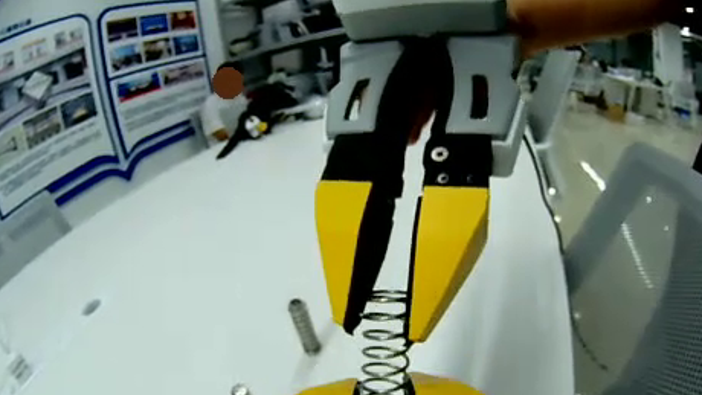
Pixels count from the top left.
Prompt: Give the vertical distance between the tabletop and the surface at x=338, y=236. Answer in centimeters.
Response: 17.2 cm

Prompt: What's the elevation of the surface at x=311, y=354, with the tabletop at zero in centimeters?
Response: 0.0 cm

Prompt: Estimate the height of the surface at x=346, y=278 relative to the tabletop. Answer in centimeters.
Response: 16.3 cm

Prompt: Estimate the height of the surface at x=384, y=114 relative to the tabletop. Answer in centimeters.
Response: 20.1 cm

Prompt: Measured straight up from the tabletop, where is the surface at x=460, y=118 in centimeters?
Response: 20.0 cm

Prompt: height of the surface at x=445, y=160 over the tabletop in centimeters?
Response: 18.9 cm

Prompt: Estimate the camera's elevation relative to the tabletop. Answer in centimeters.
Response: 22.4 cm

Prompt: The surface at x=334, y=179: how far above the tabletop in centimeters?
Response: 18.5 cm

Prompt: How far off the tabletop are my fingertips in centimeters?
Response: 11.6 cm

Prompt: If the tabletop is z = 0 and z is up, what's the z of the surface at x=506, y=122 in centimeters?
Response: 19.9 cm

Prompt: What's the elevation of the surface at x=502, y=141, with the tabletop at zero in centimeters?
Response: 19.3 cm

